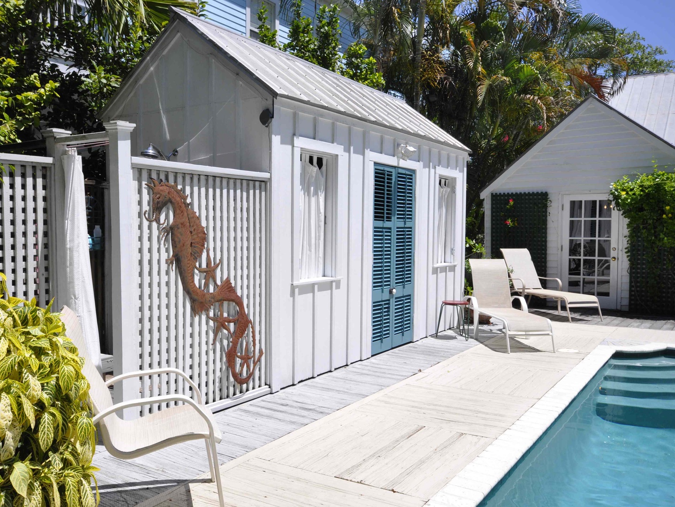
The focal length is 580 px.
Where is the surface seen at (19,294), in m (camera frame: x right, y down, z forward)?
(-2.21, 0.28, 4.02)

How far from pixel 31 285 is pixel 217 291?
1.57 metres

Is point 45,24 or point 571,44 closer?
point 45,24

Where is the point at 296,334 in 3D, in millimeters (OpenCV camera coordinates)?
(-426, 854, 6102)

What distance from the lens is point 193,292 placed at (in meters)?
5.02

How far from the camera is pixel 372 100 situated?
8497 mm

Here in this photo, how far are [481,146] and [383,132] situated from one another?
1340 cm

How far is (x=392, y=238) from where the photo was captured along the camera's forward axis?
26.0ft

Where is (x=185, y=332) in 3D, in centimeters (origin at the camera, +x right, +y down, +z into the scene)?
(-130, 67, 498)

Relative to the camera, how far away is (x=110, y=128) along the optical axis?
431 cm

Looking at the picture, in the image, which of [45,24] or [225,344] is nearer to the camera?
[225,344]

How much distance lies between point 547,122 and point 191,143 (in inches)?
539

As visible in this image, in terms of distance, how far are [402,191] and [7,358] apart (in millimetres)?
6288

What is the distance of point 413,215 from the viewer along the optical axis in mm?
8423

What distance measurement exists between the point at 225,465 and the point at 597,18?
68.0 ft

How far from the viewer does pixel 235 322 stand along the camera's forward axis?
541 centimetres

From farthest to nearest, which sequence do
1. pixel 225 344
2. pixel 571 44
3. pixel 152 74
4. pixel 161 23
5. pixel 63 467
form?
pixel 571 44 > pixel 161 23 > pixel 152 74 > pixel 225 344 > pixel 63 467

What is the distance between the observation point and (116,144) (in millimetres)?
4319

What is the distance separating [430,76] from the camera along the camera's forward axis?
57.8ft

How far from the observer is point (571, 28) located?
19.8 metres

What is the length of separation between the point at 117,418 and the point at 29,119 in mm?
4032

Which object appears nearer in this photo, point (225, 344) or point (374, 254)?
point (225, 344)

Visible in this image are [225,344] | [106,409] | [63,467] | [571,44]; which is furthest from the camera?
[571,44]
